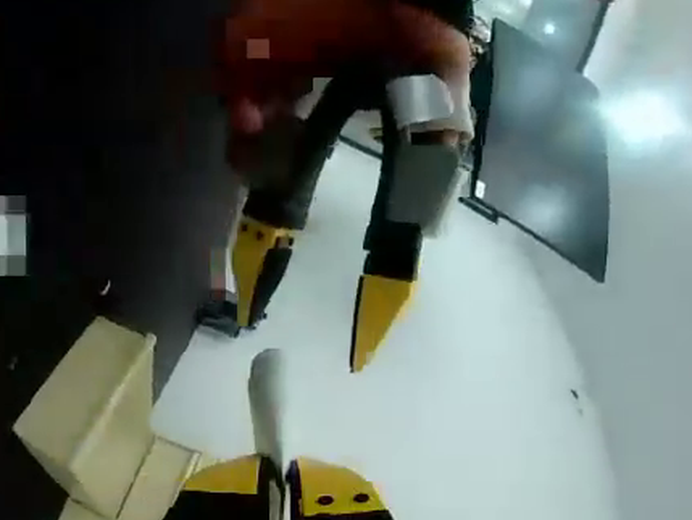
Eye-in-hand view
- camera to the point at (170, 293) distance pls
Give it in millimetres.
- 413 millimetres
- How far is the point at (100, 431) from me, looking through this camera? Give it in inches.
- 6.1 inches
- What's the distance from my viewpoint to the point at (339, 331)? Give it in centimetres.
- 91.3 centimetres
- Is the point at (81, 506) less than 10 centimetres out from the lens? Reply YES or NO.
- NO
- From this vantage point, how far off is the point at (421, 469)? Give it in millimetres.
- 669 millimetres
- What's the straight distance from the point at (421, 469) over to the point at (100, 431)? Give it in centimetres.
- 71.9 centimetres
